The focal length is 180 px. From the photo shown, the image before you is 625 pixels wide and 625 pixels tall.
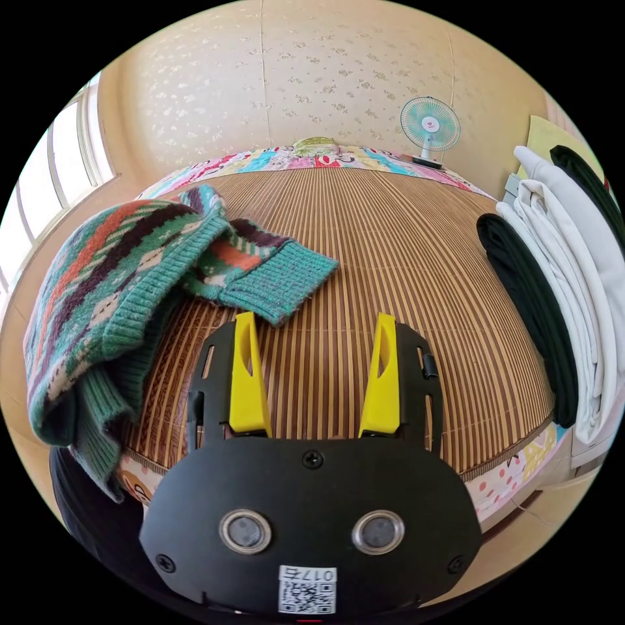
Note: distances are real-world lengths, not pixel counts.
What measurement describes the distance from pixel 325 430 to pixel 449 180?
1160mm

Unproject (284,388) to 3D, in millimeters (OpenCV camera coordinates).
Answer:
(-22, 57, 140)

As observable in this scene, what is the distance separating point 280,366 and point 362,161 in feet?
3.242

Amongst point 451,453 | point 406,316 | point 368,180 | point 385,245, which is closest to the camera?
point 451,453

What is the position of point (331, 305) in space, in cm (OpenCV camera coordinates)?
(2.0, -1.3, 18.8)

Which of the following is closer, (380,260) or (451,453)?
(451,453)

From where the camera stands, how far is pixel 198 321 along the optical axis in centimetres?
17.7

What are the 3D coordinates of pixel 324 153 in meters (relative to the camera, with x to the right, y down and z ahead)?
(0.070, -0.894, 0.757)

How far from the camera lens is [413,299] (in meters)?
0.191

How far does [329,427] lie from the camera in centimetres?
12.2

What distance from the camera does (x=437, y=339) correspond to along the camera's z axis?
6.32 inches

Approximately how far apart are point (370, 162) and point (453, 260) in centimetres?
78.4

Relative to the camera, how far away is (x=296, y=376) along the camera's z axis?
14.6 centimetres

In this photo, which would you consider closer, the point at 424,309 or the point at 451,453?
the point at 451,453

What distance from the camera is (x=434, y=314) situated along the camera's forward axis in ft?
0.584

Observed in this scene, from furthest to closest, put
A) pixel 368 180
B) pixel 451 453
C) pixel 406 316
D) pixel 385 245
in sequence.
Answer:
1. pixel 368 180
2. pixel 385 245
3. pixel 406 316
4. pixel 451 453

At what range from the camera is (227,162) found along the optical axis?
83.4cm

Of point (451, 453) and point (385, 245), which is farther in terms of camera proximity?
point (385, 245)

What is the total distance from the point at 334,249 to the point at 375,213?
16.5cm

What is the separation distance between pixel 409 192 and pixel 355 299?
1.605 ft

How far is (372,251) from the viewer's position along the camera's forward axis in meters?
0.242

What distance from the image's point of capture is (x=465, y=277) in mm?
215

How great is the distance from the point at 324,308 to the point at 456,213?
1.658 ft
